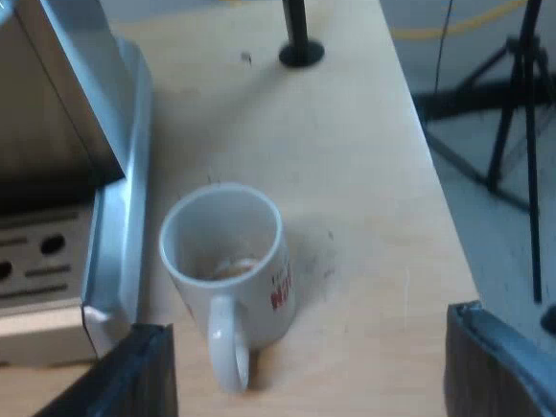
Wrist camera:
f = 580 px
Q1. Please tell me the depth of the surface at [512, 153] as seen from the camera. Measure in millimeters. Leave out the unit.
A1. 1468

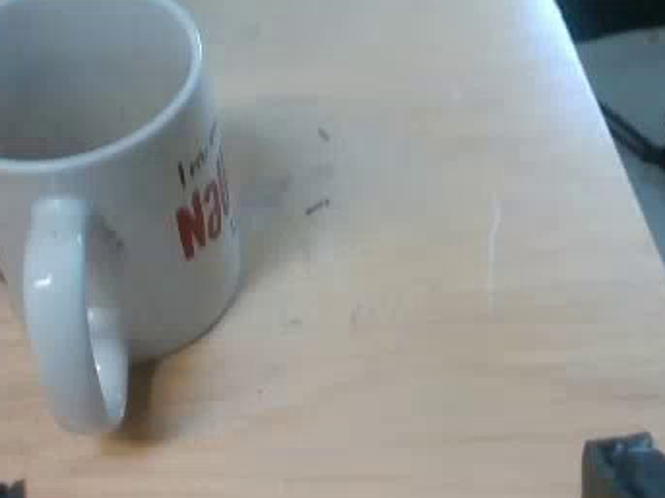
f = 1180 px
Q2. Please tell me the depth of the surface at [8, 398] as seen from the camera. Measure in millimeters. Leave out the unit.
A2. 374

